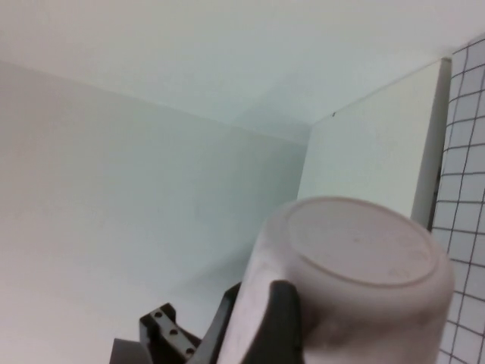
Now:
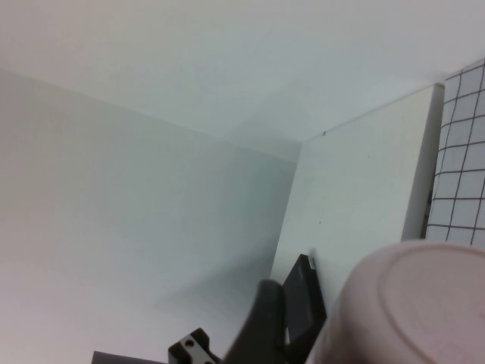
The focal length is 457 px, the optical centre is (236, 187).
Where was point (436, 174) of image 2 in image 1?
[445, 149]
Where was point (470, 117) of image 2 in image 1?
[477, 91]
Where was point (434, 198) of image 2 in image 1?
[443, 174]
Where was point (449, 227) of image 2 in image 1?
[458, 203]
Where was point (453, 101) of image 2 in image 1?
[460, 75]
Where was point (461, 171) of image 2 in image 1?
[469, 145]
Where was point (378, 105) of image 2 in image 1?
[386, 82]
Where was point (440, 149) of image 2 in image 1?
[448, 124]
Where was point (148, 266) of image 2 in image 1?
[164, 253]
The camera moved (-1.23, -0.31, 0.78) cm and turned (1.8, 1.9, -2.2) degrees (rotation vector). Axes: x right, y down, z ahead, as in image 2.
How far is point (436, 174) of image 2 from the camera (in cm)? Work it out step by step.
In image 1: (445, 149)
Lens distortion: small
Without the rotation = (445, 149) rotated by (-1.8, -1.9, 2.2) degrees = (428, 171)
Disparity in x = 428 − 436 = -8 px, too small to triangulate
Estimated depth ≈ 72.8 cm
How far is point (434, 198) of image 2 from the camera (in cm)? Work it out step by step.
In image 1: (443, 174)
Lens distortion: small
Without the rotation = (443, 174) rotated by (-1.8, -1.9, 2.2) degrees = (425, 196)
Disparity in x = 425 − 434 = -9 px, too small to triangulate
Estimated depth ≈ 71.8 cm
